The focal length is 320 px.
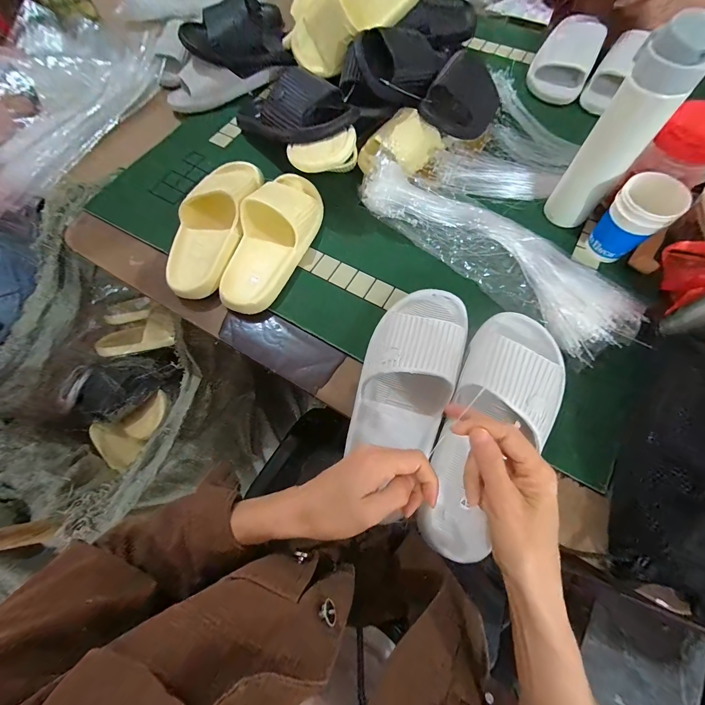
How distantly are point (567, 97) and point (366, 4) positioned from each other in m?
0.417

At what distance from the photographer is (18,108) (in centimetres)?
58.1

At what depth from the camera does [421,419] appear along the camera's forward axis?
1.185ft

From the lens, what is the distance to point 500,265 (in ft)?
1.485

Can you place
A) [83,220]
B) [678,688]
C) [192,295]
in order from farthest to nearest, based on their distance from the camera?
[678,688] → [83,220] → [192,295]

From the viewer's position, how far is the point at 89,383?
0.731m

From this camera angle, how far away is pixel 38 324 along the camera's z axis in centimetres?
66.8

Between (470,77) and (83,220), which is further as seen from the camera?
(83,220)

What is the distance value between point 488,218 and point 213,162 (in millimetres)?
530

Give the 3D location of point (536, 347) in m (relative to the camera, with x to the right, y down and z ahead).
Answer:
(0.215, -0.006, 0.367)

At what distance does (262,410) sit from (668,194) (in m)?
0.789

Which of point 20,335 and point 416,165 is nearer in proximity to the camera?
point 416,165

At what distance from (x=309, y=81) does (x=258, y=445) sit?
72.0 cm

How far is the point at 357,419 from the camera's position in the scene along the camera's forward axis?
1.217ft

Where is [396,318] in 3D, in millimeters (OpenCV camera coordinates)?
(56, -41, 392)

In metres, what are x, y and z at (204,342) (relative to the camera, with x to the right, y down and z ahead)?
(-0.291, -0.018, 0.627)

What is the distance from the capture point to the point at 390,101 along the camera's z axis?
19.80 inches

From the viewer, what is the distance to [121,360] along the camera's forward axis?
734 millimetres

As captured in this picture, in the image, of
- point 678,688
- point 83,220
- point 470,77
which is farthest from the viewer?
point 678,688

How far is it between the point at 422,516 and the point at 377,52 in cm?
64.7

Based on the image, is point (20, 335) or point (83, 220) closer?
point (83, 220)

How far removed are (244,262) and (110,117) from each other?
54.3 cm

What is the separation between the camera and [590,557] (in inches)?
12.98
